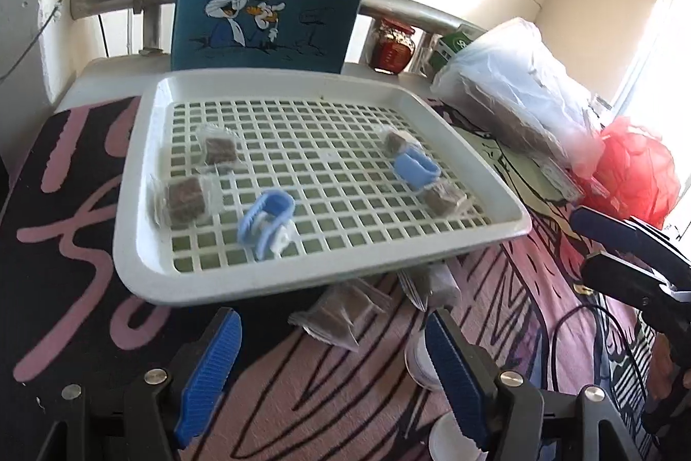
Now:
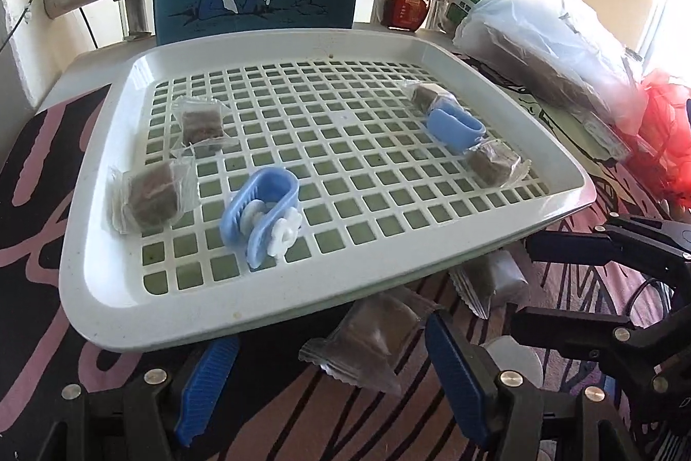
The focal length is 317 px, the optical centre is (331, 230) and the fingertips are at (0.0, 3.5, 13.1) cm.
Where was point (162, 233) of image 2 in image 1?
[188, 229]
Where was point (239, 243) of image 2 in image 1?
[248, 242]
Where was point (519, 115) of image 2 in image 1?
[474, 161]
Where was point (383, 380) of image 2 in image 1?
[347, 343]
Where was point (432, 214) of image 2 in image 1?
[389, 234]
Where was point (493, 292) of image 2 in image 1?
[431, 292]
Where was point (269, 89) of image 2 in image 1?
[270, 124]
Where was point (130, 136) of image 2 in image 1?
[157, 149]
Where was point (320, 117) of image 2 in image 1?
[310, 152]
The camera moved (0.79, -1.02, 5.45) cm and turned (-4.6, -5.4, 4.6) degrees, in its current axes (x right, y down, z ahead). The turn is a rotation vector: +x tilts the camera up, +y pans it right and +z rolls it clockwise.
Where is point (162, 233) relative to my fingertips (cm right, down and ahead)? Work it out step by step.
In image 1: (188, 229)
Lens distortion: large, but it has little effect on this depth
With the camera's turn undone = (188, 229) rotated by (4.6, 5.4, -4.6) degrees = (222, 214)
Disparity in x = 222 - 162 = 60 px
Pixels from centre = 222 - 331 = -109 px
Depth = (focal length * move right - pixels from centre * move ahead) / disparity = (317 * 0.79 - (-109) * 5.45) / 60 = (250.43 - (-594.05)) / 60 = 844.48 / 60 = 14.1 cm
Right of the camera ≈ -8.3 cm
Down from the camera ≈ 0.2 cm
From the fingertips = (right, down, depth) - fingertips = (-8.3, 0.2, 14.1) - (0.0, 3.5, 13.1) = (-8.3, -3.3, 1.0) cm
Would closing now pinch that exact spot? no
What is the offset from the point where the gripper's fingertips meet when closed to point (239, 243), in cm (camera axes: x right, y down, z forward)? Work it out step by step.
In image 1: (248, 242)
Lens distortion: small
With the camera's turn undone = (248, 242) rotated by (4.6, 5.4, -4.6) degrees = (279, 222)
Disparity in x = 279 - 239 = 40 px
Pixels from centre = 279 - 331 = -52 px
Depth = (focal length * move right - pixels from centre * move ahead) / disparity = (317 * 0.79 - (-52) * 5.45) / 40 = (250.43 - (-283.4)) / 40 = 533.83 / 40 = 13.3 cm
Right of the camera ≈ -4.0 cm
Down from the camera ≈ 0.6 cm
From the fingertips = (right, down, depth) - fingertips = (-4.0, 0.6, 13.3) - (0.0, 3.5, 13.1) = (-4.0, -2.9, 0.2) cm
Would closing now pinch that exact spot? no
